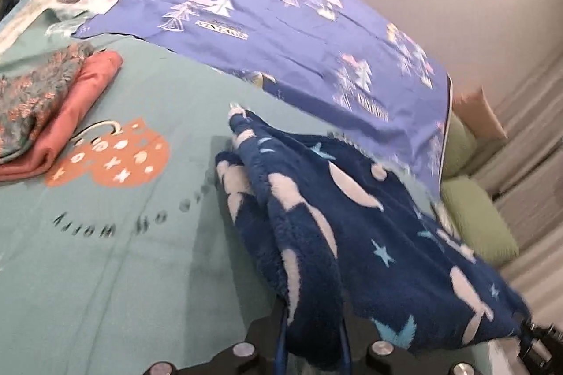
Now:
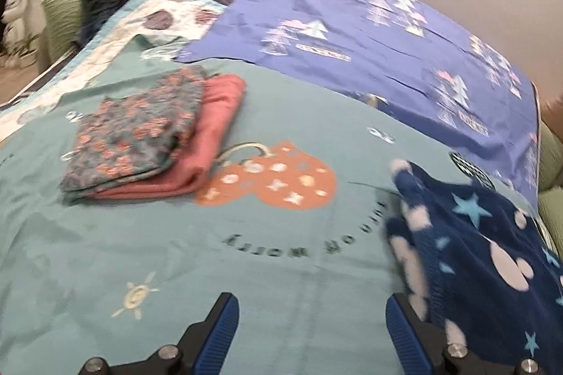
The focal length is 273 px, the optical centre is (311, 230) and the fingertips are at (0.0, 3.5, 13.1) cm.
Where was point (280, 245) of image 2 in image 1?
[95, 225]
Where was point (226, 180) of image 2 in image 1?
[74, 159]
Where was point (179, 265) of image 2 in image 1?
[17, 246]
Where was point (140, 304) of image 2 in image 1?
out of view
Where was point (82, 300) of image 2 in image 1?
out of view
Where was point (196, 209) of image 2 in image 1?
[42, 189]
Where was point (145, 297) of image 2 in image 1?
out of view
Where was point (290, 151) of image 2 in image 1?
[138, 128]
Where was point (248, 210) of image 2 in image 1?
[80, 189]
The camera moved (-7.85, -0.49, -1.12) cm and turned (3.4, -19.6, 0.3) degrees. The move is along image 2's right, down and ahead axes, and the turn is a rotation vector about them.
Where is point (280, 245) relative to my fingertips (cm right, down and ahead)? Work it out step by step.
In image 1: (95, 225)
Lens distortion: too large to triangulate
Depth by eye ≈ 22.0 cm
Right of the camera = (x - centre x) · depth / focal length = (280 - 311) · 22.0 / 273 = -2.5 cm
Down from the camera = (y - centre y) · depth / focal length = (245 - 230) · 22.0 / 273 = 1.2 cm
Offset = (right, down, depth) - fingertips = (-2.5, 1.2, 22.0) - (0.0, 3.5, 13.1) = (-2.5, -2.3, 8.9) cm
Between the fingers? no
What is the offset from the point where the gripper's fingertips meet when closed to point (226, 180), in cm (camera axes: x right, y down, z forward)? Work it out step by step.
In image 1: (74, 159)
Lens distortion: too large to triangulate
Depth by eye ≈ 28.7 cm
Right of the camera ≈ -9.4 cm
Down from the camera ≈ -5.5 cm
Offset = (right, down, depth) - fingertips = (-9.4, -5.5, 28.7) - (0.0, 3.5, 13.1) = (-9.4, -9.0, 15.6) cm
Between the fingers? no
